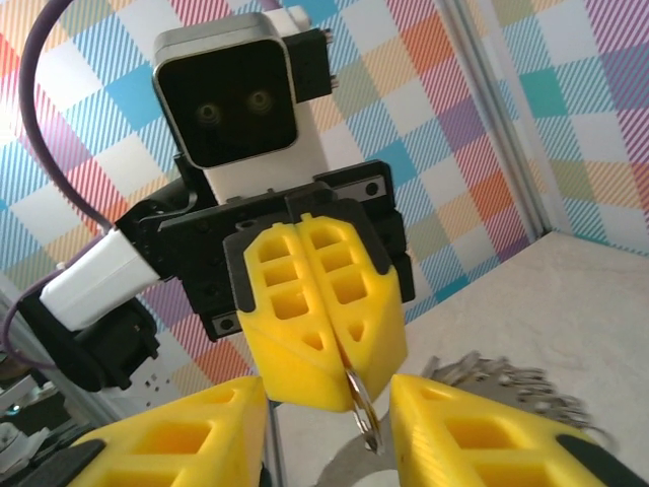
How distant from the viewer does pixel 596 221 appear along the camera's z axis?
755 mm

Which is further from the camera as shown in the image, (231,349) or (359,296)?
(231,349)

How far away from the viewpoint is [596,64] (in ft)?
1.903

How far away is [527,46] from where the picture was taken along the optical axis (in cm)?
67.4

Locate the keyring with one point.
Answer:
(361,411)

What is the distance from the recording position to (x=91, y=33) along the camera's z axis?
2.221 ft

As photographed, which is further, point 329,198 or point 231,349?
point 231,349

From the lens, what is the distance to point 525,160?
84.7 centimetres

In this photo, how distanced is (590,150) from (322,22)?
52.6 centimetres

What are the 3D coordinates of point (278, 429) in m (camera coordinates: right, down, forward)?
(-0.080, 0.356, 0.764)

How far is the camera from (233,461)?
2.58 inches

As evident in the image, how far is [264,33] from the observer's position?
0.123m

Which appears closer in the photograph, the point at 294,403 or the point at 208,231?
the point at 294,403

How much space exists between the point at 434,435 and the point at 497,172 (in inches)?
35.93

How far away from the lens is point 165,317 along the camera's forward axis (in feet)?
2.637

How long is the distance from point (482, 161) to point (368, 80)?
0.305 meters

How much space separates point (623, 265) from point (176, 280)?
81.0 cm

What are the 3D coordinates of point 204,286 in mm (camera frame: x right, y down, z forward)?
(-49, 18, 169)
